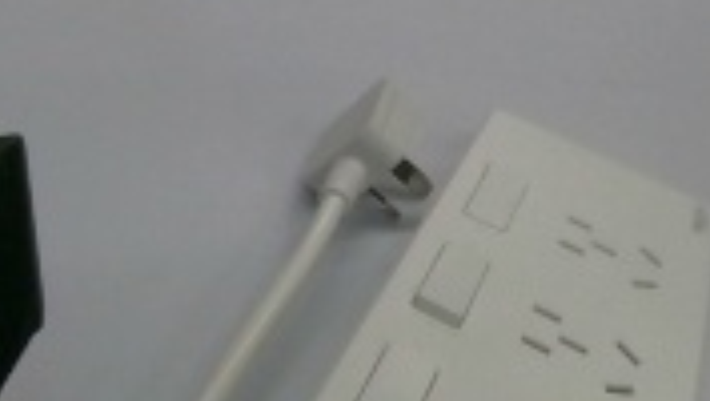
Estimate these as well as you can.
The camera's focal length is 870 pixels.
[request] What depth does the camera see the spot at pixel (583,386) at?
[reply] 227 millimeters from the camera.
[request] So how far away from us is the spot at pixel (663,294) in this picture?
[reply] 260 millimeters or so.
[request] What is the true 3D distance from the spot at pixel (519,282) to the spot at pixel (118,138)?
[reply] Roughly 138 millimeters in a straight line.
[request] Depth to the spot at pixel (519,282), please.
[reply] Roughly 248 millimeters.
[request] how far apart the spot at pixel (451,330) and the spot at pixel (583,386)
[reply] About 36 millimeters.
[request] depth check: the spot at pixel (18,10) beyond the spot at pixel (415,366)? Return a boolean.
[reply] True
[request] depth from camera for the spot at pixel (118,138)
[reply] Estimated at 288 millimeters.
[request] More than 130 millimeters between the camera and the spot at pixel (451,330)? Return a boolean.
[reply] True
